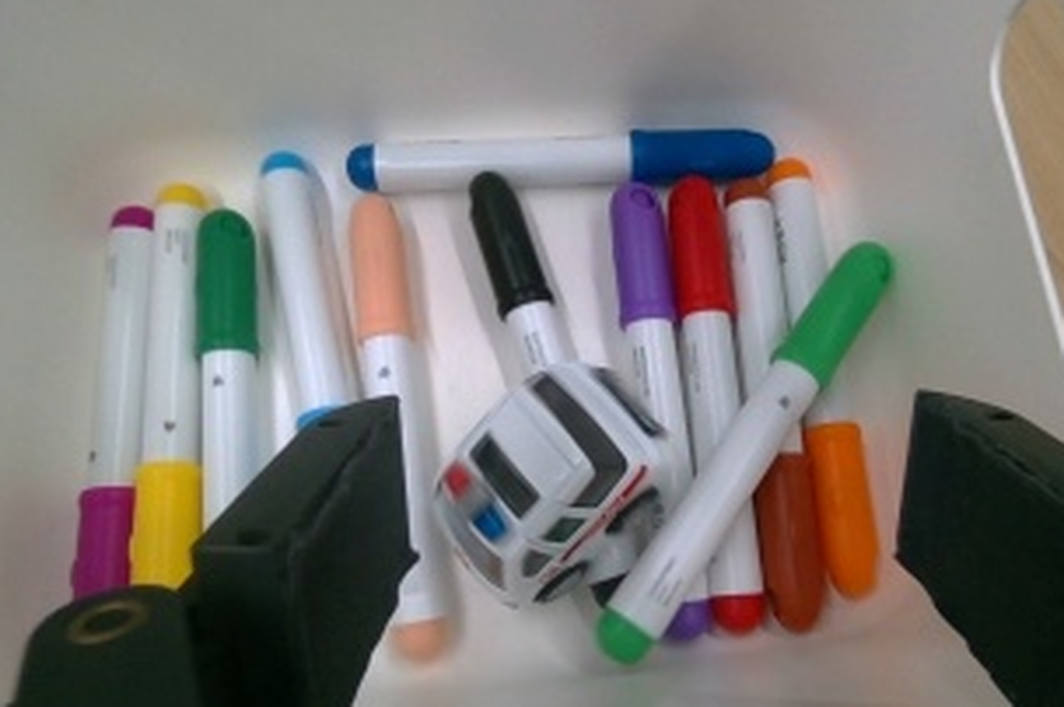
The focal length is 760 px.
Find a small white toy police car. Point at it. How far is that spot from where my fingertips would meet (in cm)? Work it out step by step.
Where the fingertips would meet: at (650, 433), depth ≈ 11.2 cm
Small white toy police car: at (551, 481), depth ≈ 18.0 cm
Ahead = object depth − fingertip depth = 18.0 − 11.2 = 6.8 cm
Right of the fingertips ≈ -1.8 cm
Down from the fingertips ≈ 1.5 cm
Distance = √(ahead² + right² + down²) = √(6.8² + (-1.8)² + 1.5²) = 7.2 cm
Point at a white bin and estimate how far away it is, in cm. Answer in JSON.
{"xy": [64, 89], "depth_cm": 20.2}
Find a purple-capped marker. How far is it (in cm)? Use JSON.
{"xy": [638, 239], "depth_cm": 23.1}
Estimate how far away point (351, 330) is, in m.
0.232
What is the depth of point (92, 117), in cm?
21.3
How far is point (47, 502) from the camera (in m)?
0.205
